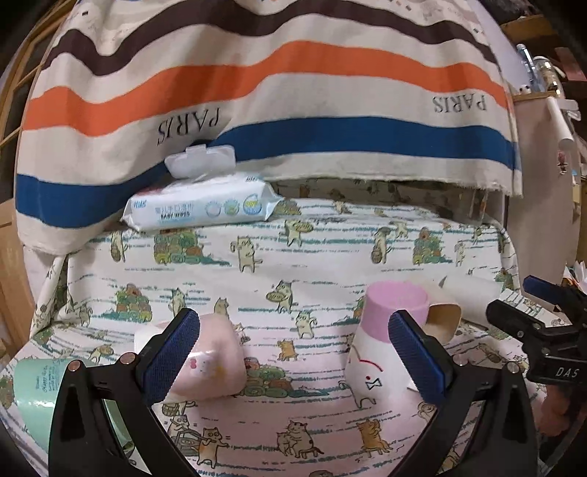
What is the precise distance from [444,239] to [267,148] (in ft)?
1.139

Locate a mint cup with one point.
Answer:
(40,389)

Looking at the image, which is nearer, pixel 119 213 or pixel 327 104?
pixel 119 213

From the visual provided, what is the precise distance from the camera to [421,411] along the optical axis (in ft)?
0.485

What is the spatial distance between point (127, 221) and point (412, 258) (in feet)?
1.426

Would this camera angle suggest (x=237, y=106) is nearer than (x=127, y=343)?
No

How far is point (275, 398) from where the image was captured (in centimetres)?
18.6

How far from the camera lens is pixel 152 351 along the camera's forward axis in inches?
2.72

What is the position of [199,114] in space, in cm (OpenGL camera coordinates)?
(-13.9, 19.5, -27.5)

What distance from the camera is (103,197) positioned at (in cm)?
21.2

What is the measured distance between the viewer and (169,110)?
0.224 m

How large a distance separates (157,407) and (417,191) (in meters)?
0.630

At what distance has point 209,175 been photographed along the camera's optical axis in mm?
301

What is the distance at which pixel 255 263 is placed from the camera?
0.988 feet

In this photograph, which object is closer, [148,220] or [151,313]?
[148,220]

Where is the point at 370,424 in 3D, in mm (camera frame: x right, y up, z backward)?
(71, -162, -147)

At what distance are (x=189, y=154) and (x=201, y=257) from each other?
0.144 meters

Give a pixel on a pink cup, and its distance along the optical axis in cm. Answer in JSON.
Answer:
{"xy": [209, 363], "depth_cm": 15.3}

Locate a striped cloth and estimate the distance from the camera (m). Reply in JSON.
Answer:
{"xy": [275, 95], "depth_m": 0.286}

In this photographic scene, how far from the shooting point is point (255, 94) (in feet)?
0.941
